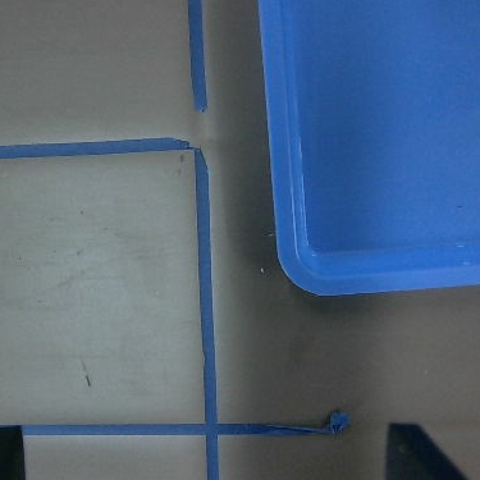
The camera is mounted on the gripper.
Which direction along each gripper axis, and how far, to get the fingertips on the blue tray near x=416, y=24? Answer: 167 millimetres to the right / 165 millimetres up / 285 millimetres forward
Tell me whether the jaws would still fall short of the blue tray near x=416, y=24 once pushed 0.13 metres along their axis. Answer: yes
